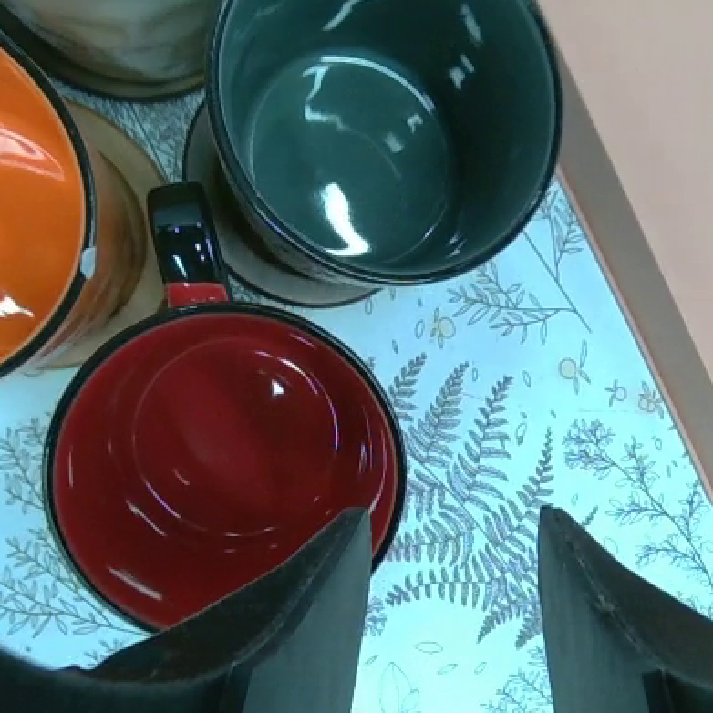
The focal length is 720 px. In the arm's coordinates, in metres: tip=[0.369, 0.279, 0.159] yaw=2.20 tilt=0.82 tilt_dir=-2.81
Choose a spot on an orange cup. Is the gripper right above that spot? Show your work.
Orange cup: pixel (11, 241)
Where the gripper would land: (406, 486)
Gap right in the image ≈ -0.110 m
Gap up in the image ≈ 0.071 m
Image right, in the arm's axes = (cos(yaw), sin(yaw)) = (cos(2.20), sin(2.20)) = (-0.589, 0.808)
Image up, in the arm's axes = (-sin(yaw), cos(yaw)) = (-0.808, -0.589)
Move = gap right · image right + gap up · image up = -0.110 · (-0.589, 0.808) + 0.071 · (-0.808, -0.589) = (0.007, -0.131) m
Target = tip + move = (0.369, 0.279) + (0.007, -0.131) = (0.376, 0.148) m
Length of the move = √(0.007² + (-0.131)²) = 0.131 m
Lined up (within 0.02 m)? 0.131 ≥ 0.02, so no
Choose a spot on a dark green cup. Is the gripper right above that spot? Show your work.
Dark green cup: pixel (383, 113)
Where the gripper would land: (406, 486)
Gap right in the image ≈ 0.010 m (as if seen from straight overhead; perspective puts the point's pixel left of the landing spot)
Gap up in the image ≈ 0.120 m
Image right, in the arm's axes = (cos(yaw), sin(yaw)) = (cos(2.20), sin(2.20)) = (-0.589, 0.808)
Image up, in the arm's axes = (-sin(yaw), cos(yaw)) = (-0.808, -0.589)
Move = gap right · image right + gap up · image up = 0.010 · (-0.589, 0.808) + 0.120 · (-0.808, -0.589) = (-0.103, -0.063) m
Target = tip + move = (0.369, 0.279) + (-0.103, -0.063) = (0.266, 0.216) m
Length of the move = √((-0.103)² + (-0.063)²) = 0.121 m
Lined up (within 0.02 m)? 0.121 ≥ 0.02, so no
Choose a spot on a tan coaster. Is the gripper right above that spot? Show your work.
Tan coaster: pixel (121, 150)
Where the gripper would land: (406, 486)
Gap right in the image ≈ -0.079 m
Gap up in the image ≈ 0.104 m
Image right, in the arm's axes = (cos(yaw), sin(yaw)) = (cos(2.20), sin(2.20)) = (-0.589, 0.808)
Image up, in the arm's axes = (-sin(yaw), cos(yaw)) = (-0.808, -0.589)
Move = gap right · image right + gap up · image up = -0.079 · (-0.589, 0.808) + 0.104 · (-0.808, -0.589) = (-0.038, -0.125) m
Target = tip + move = (0.369, 0.279) + (-0.038, -0.125) = (0.331, 0.154) m
Length of the move = √((-0.038)² + (-0.125)²) = 0.131 m
Lined up (within 0.02 m)? 0.131 ≥ 0.02, so no
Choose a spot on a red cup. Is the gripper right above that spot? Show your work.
Red cup: pixel (223, 427)
Where the gripper would land: (406, 486)
Gap right in the image ≈ -0.047 m
Gap up in the image ≈ 0.013 m
Image right, in the arm's axes = (cos(yaw), sin(yaw)) = (cos(2.20), sin(2.20)) = (-0.589, 0.808)
Image up, in the arm's axes = (-sin(yaw), cos(yaw)) = (-0.808, -0.589)
Move = gap right · image right + gap up · image up = -0.047 · (-0.589, 0.808) + 0.013 · (-0.808, -0.589) = (0.017, -0.046) m
Target = tip + move = (0.369, 0.279) + (0.017, -0.046) = (0.386, 0.233) m
Length of the move = √(0.017² + (-0.046)²) = 0.049 m
Lined up (within 0.02 m)? 0.049 ≥ 0.02, so no
